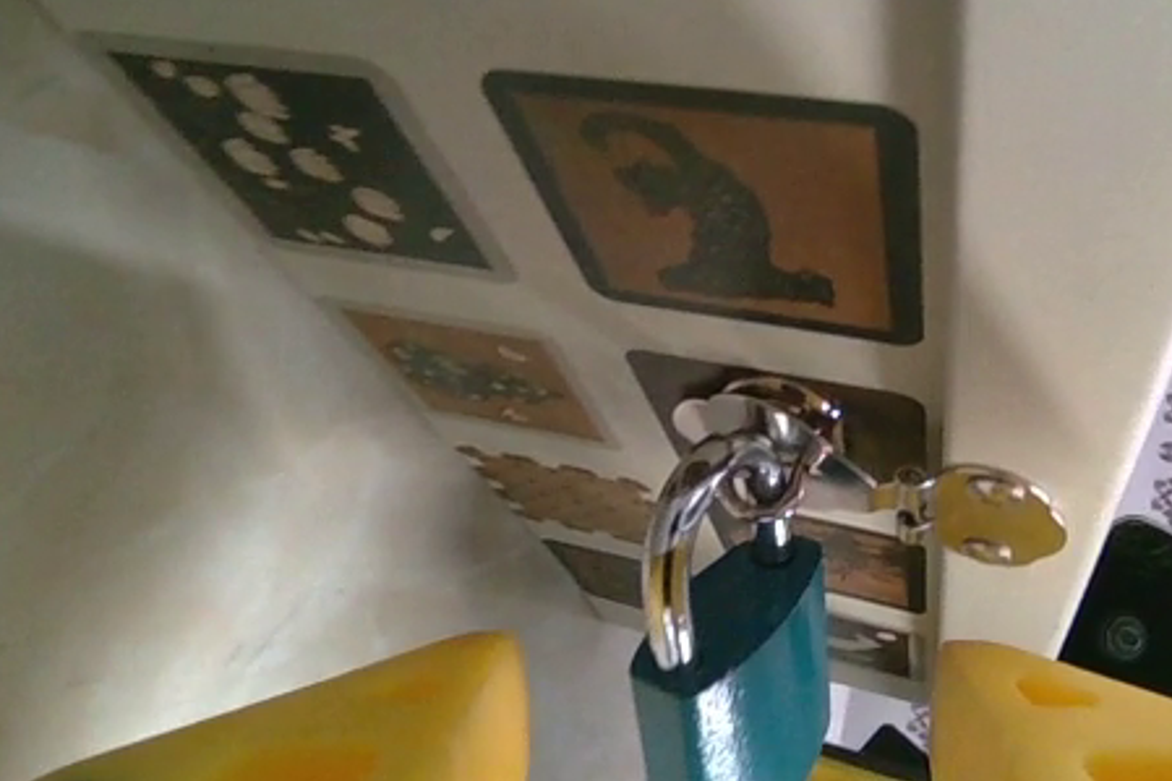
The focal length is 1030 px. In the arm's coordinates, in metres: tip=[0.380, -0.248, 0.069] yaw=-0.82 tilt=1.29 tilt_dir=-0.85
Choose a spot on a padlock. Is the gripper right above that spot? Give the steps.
Padlock: pixel (729, 683)
Where the gripper would land: (673, 675)
Gap right in the image ≈ 0.003 m
Gap up in the image ≈ -0.003 m
Image right, in the arm's axes = (cos(yaw), sin(yaw)) = (cos(-0.82), sin(-0.82)) = (0.682, -0.731)
Image up, in the arm's axes = (-sin(yaw), cos(yaw)) = (0.731, 0.682)
Move = gap right × image right + gap up × image up = 0.003 × (0.682, -0.731) + (-0.003) × (0.731, 0.682) = (0.000, -0.004) m
Goal = tip + move = (0.380, -0.248) + (0.000, -0.004) = (0.380, -0.252) m
Distance to move = √(0.000² + (-0.004)²) = 0.004 m
Lined up (within 0.02 m)? 0.004 < 0.02, so yes
